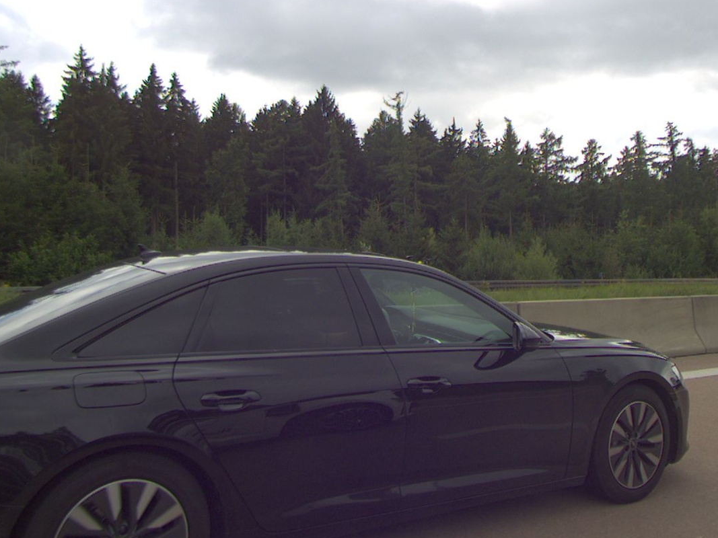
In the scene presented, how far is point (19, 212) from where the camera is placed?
37.2 m

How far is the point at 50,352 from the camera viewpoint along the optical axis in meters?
3.04

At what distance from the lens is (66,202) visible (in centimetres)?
3898

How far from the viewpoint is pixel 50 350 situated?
10.6 ft

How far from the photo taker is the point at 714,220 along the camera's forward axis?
71764 mm

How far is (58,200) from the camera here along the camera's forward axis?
39.4 meters
